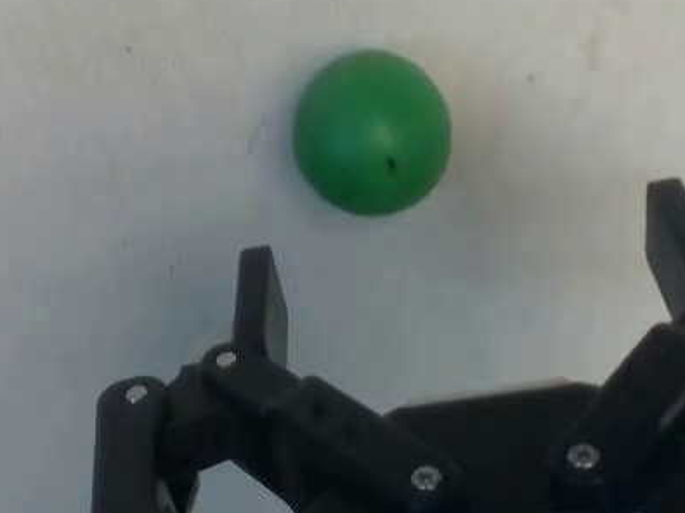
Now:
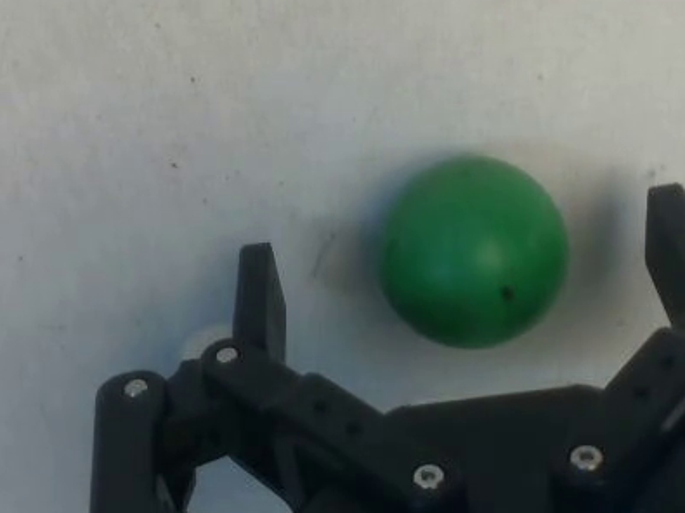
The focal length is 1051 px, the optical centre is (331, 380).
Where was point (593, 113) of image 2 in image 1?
[482, 20]
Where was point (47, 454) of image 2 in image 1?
[19, 305]
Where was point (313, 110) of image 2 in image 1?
[245, 4]
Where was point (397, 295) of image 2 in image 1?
[306, 164]
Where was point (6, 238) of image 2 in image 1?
out of view
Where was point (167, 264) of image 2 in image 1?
[122, 136]
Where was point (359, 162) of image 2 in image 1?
[285, 53]
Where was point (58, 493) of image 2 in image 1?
[28, 341]
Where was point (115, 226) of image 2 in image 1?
[78, 99]
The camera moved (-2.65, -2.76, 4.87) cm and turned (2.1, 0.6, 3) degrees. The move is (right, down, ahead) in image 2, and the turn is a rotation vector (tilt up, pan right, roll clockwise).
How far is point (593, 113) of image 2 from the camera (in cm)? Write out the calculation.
Same point in image 1: (482, 20)
Lens distortion: small
Corrected for the turn = (482, 20) rotated by (-2.1, -0.6, -3) degrees = (451, 56)
Shift in x = 451 − 593 = -142 px
Pixels from centre = 451 − 331 = 120 px
Depth = (focal length × move right − pixels from centre × move ahead) ÷ shift = (1051 × (-2.65) − 120 × 4.87) ÷ (-142) = (-2785.15 − 584.4) ÷ (-142) = -3369.55 ÷ (-142) = 23.7 cm
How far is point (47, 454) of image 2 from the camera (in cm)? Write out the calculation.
Same point in image 1: (19, 305)
Lens distortion: small
Corrected for the turn = (19, 305) rotated by (-2.1, -0.6, -3) degrees = (5, 360)
Shift in y = 360 − 454 = -94 px
Pixels from centre = 360 − 380 = -20 px
Depth = (focal length × move down − pixels from centre × move ahead) ÷ shift = (1051 × (-2.76) − (-20) × 4.87) ÷ (-94) = (-2900.76 − (-97.4)) ÷ (-94) = -2803.36 ÷ (-94) = 29.8 cm
